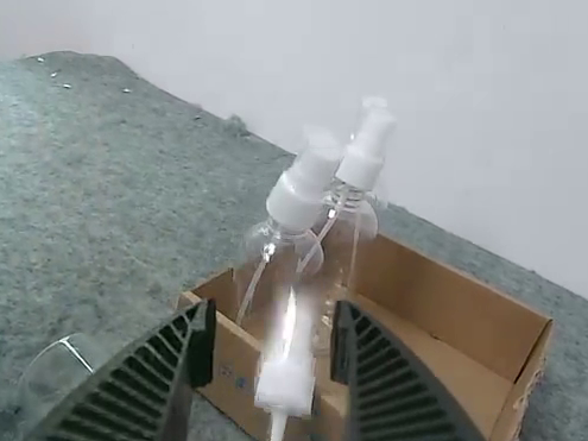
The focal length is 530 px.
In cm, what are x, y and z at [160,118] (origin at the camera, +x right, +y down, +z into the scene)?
(-17.3, -13.3, 68.7)

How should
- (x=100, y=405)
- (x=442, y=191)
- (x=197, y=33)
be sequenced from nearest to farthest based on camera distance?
(x=100, y=405)
(x=442, y=191)
(x=197, y=33)

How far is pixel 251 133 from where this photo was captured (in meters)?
0.705

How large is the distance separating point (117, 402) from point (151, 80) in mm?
787

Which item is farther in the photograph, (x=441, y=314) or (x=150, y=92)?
(x=150, y=92)

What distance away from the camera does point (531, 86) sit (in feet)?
1.685

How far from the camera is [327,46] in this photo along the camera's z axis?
2.048 feet

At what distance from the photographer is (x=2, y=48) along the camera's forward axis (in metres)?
1.034

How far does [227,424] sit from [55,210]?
0.255 meters

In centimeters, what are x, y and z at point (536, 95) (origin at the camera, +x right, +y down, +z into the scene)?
(22.9, -11.8, 51.4)

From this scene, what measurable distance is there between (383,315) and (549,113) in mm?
274

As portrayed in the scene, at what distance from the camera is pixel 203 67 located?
29.28 inches

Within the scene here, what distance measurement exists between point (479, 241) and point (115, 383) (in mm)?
538

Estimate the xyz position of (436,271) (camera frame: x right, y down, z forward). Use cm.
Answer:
(9.5, 3.4, 36.1)

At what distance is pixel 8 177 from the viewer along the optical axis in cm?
47.1

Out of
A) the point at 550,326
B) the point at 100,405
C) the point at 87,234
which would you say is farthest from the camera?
the point at 87,234

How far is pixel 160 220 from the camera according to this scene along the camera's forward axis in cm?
45.8

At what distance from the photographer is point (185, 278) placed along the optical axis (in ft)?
1.279

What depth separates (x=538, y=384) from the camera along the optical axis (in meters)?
0.362

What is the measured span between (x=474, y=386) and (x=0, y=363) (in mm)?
280

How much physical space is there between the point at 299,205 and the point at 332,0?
422mm

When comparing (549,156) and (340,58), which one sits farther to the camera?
(340,58)
